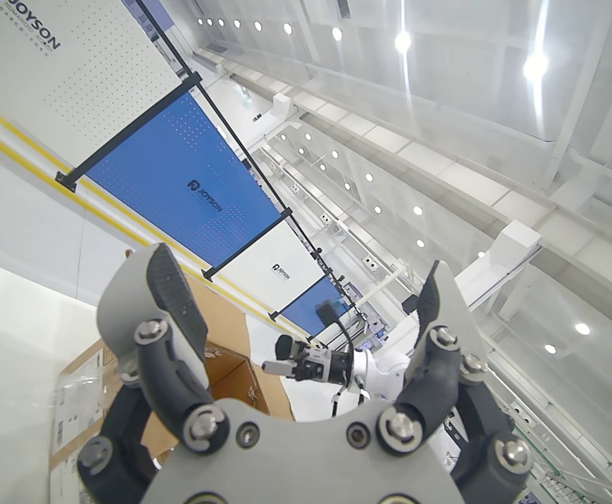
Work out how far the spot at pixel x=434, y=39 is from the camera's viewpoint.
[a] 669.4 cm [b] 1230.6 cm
[a]
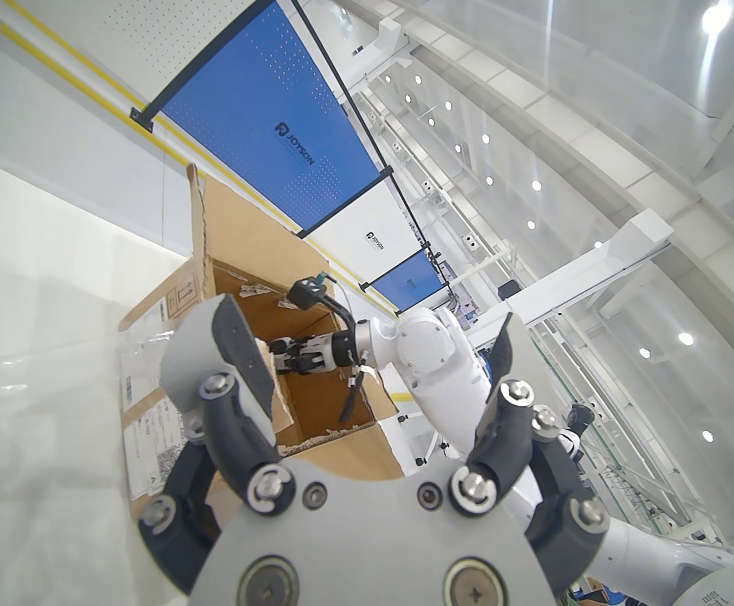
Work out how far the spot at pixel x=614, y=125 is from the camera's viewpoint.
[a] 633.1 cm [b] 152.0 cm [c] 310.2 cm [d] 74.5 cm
[a]
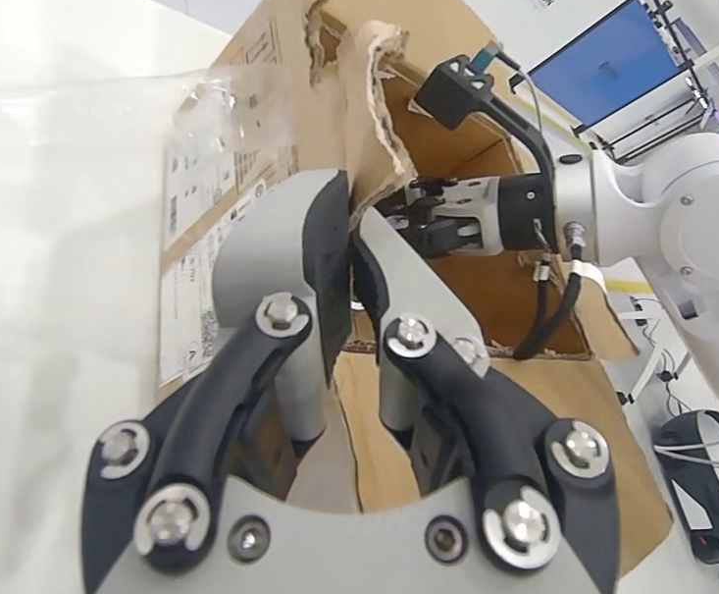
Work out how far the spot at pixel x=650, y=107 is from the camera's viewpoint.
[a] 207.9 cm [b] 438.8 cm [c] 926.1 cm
[b]
